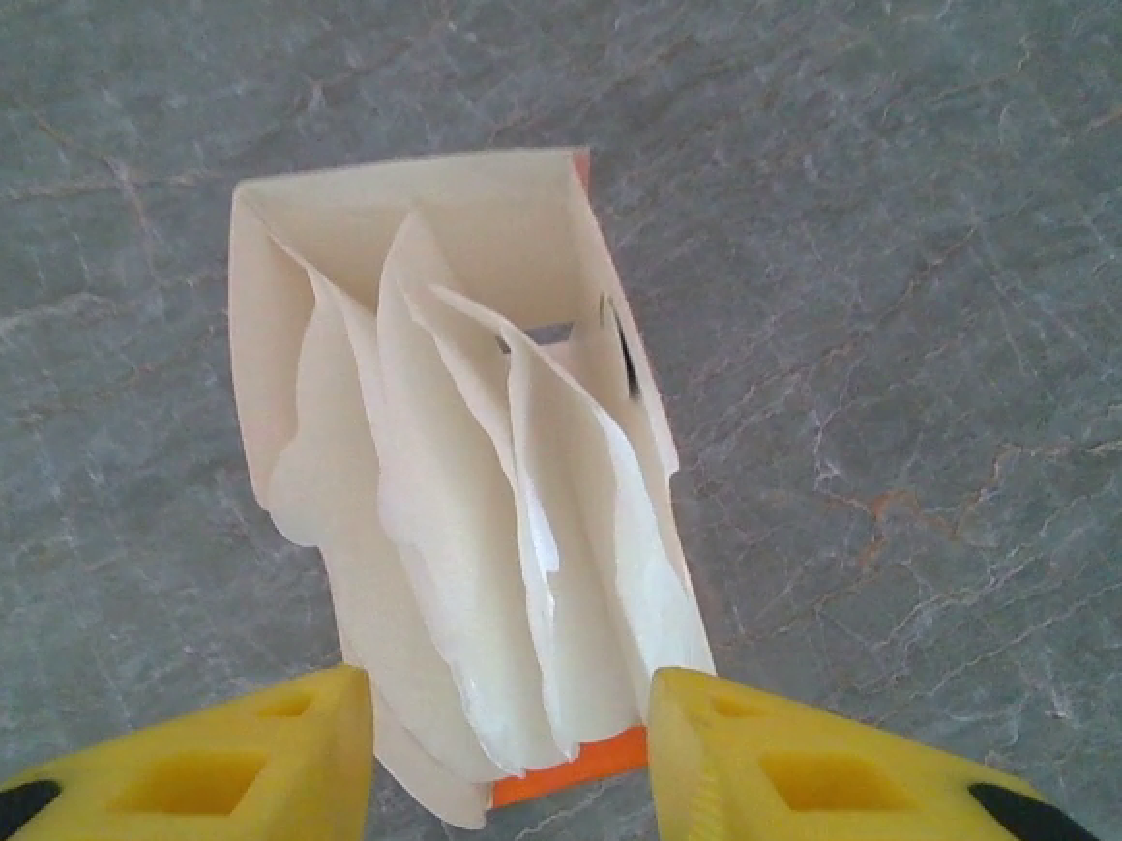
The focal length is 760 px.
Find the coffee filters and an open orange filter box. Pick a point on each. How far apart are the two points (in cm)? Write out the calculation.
Coffee filters: at (465, 522), depth ~ 12.3 cm
Open orange filter box: at (428, 211), depth ~ 11.7 cm
Difference in the image plane ~ 4.9 cm
Depth difference = 12.3 - 11.7 = 0.6 cm
Total distance = sqrt(difference in the image plane**2 + depth difference**2) = sqrt(4.9**2 + 0.6**2) = 4.9 cm
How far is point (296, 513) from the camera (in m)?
0.121
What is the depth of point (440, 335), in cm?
11.9
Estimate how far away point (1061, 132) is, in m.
0.277
